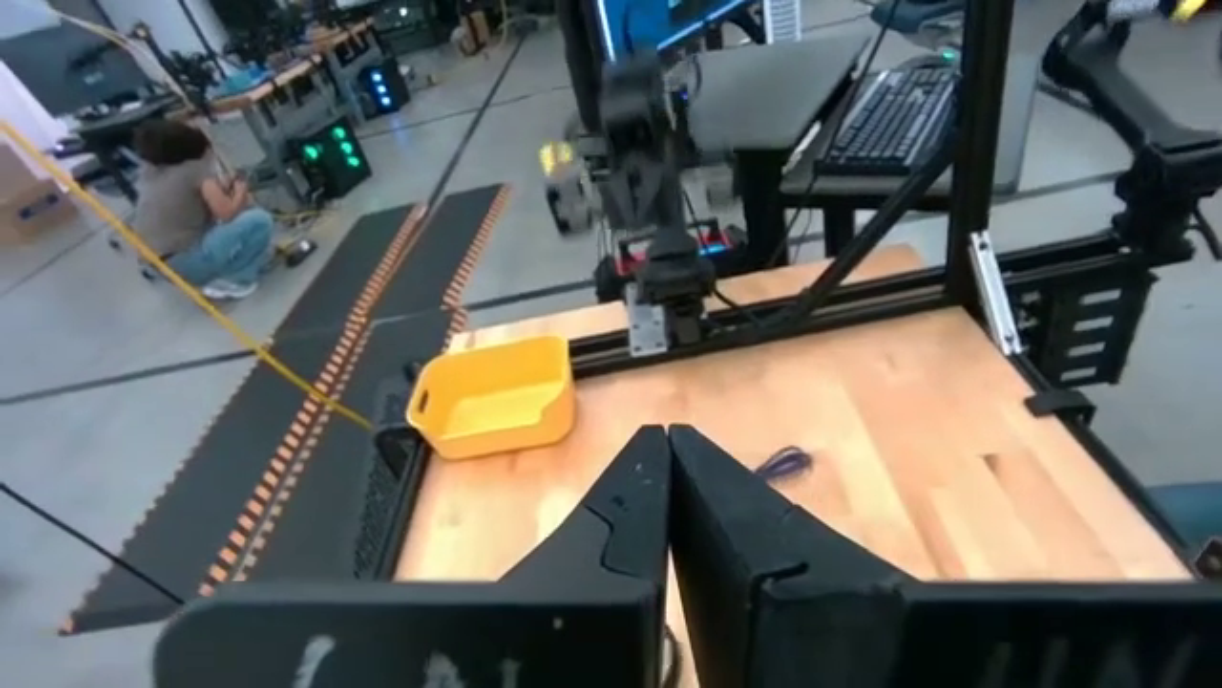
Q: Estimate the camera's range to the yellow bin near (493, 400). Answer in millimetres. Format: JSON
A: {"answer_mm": 868}
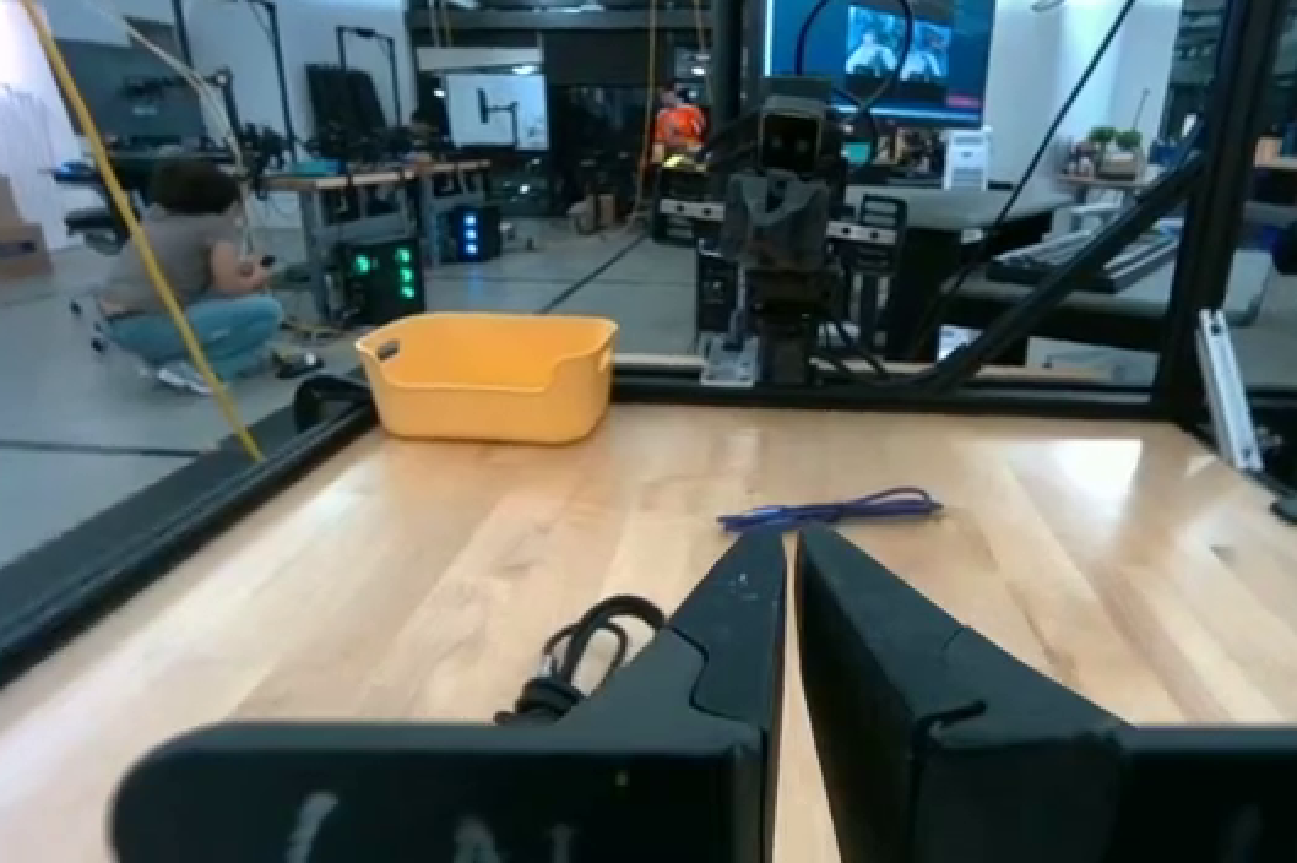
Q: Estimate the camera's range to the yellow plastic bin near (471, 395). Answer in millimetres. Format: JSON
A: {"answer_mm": 638}
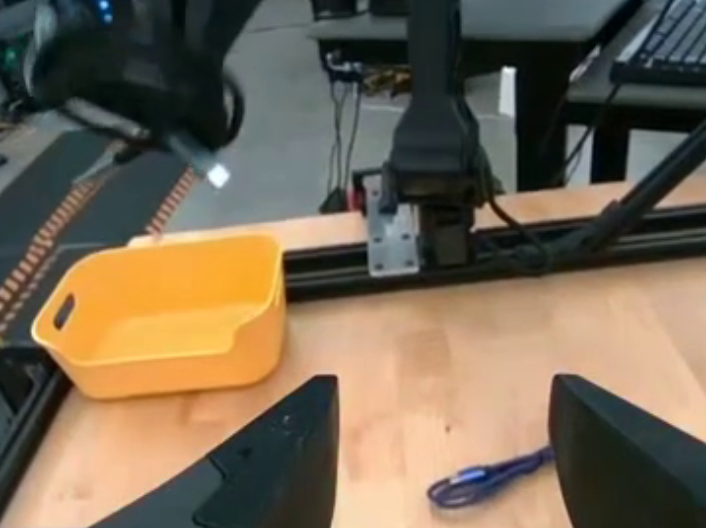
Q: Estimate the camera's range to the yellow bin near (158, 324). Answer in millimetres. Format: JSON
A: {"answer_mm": 633}
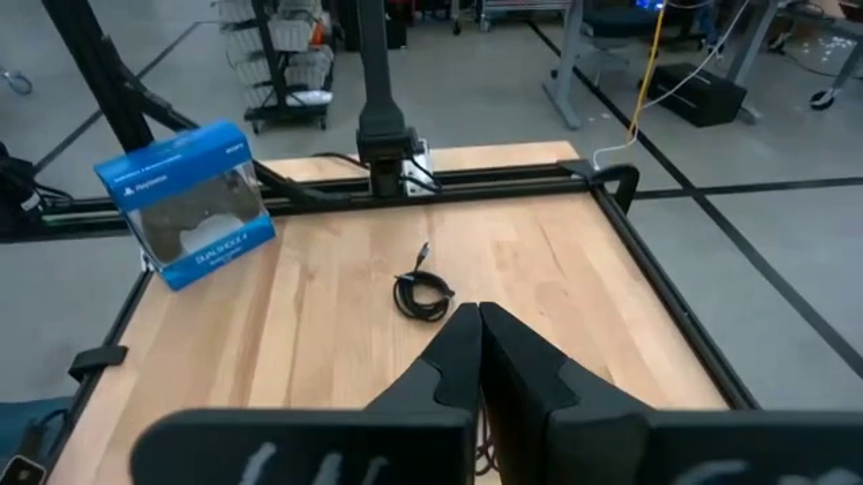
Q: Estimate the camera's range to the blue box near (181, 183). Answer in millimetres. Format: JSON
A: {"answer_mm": 544}
